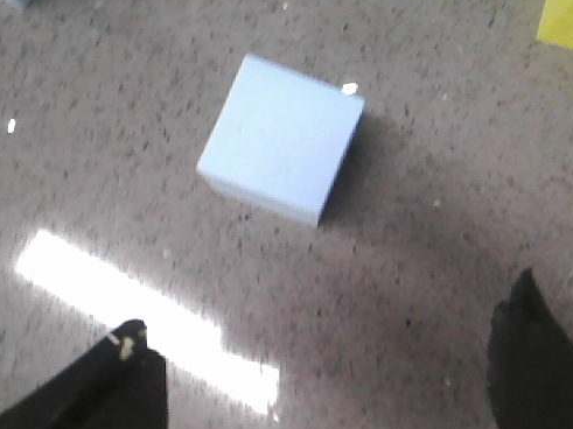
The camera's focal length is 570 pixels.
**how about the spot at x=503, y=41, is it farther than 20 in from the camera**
no

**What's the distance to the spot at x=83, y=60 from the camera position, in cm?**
Estimated at 32.4 cm.

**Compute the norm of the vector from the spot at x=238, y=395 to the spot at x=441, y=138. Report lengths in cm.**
approx 17.5 cm

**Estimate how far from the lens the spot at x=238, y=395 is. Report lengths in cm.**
30.0 cm from the camera.

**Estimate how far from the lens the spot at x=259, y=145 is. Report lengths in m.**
Looks like 0.253 m.

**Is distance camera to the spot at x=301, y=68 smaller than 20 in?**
yes

